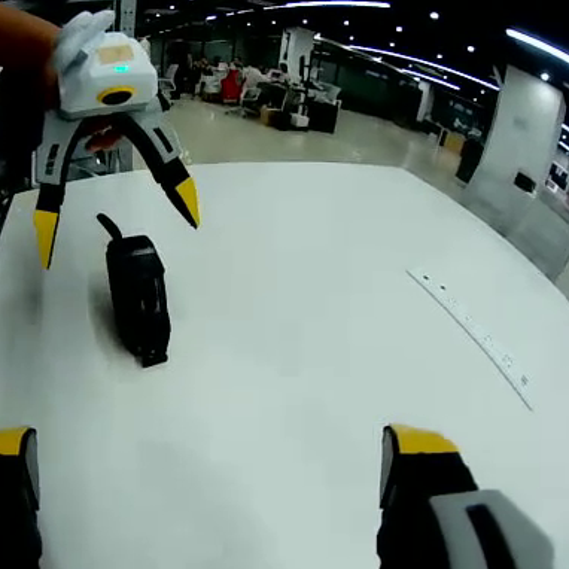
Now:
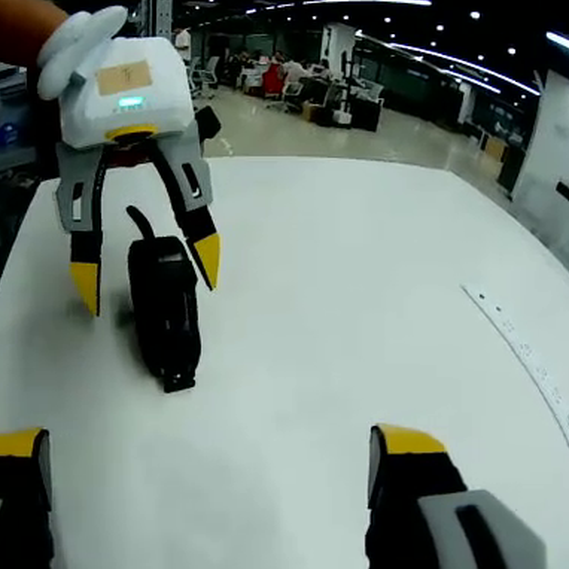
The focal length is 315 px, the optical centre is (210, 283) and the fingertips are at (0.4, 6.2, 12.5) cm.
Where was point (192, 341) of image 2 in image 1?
[163, 322]
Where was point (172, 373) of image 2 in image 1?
[147, 349]
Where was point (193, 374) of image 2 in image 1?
[165, 350]
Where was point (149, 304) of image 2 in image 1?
[127, 291]
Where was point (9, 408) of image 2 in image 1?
out of view
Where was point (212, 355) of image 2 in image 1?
[181, 337]
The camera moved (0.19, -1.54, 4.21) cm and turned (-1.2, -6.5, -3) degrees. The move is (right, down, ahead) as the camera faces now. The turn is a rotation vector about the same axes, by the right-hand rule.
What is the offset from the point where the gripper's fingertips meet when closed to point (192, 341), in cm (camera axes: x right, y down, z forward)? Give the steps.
Same point in image 1: (163, 322)
Lens distortion: small
Corrected for the turn = (163, 322) rotated by (1.2, 6.5, 3) degrees = (197, 313)
Disparity in y = 313 - 341 = -28 px
Pixels from centre = 313 - 283 = 30 px
Depth = (focal length * move down - pixels from centre * move ahead) / disparity = (315 * (-1.54) - 30 * 4.21) / (-28) = (-485.1 - 126.3) / (-28) = -611.4 / (-28) = 21.8 cm
Right of the camera = (x - centre x) * depth / focal length = (192 - 210) * 21.8 / 315 = -1.2 cm
Down from the camera = (y - centre y) * depth / focal length = (341 - 283) * 21.8 / 315 = 4.0 cm
From the fingertips = (right, down, depth) - fingertips = (-1.2, 4.0, 21.8) - (0.4, 6.2, 12.5) = (-1.6, -2.2, 9.3) cm
Between the fingers? no
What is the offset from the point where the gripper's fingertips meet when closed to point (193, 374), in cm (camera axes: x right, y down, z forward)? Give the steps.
Same point in image 1: (165, 350)
Lens distortion: small
Corrected for the turn = (165, 350) rotated by (1.2, 6.5, 3) degrees = (198, 341)
Disparity in y = 341 - 374 = -33 px
Pixels from centre = 341 - 283 = 58 px
Depth = (focal length * move down - pixels from centre * move ahead) / disparity = (315 * (-1.54) - 58 * 4.21) / (-33) = (-485.1 - 244.18) / (-33) = -729.28 / (-33) = 22.1 cm
Right of the camera ≈ -1.3 cm
Down from the camera ≈ 6.6 cm
From the fingertips = (right, down, depth) - fingertips = (-1.3, 6.6, 22.1) - (0.4, 6.2, 12.5) = (-1.7, 0.4, 9.6) cm
Between the fingers? no
